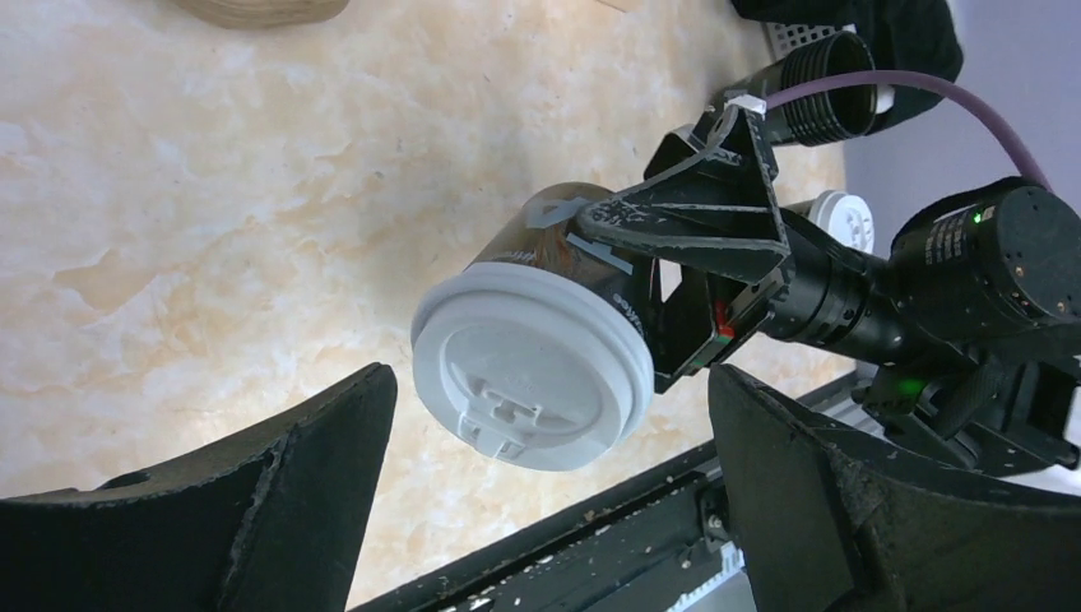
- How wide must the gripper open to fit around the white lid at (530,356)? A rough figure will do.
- 3 inches
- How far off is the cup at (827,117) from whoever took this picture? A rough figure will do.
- 18 inches
